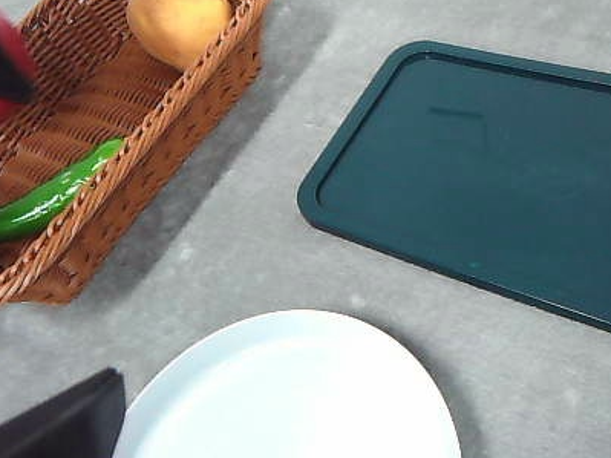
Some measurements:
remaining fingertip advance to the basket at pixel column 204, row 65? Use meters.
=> ~0.343m
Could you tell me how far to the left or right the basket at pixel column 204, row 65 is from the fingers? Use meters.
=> 0.110m to the left
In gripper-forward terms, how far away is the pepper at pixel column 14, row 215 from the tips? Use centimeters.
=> ~30.9cm
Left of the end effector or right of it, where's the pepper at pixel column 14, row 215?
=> Left
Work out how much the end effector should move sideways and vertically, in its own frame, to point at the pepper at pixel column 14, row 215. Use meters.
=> 0.230m to the left and 0.083m down
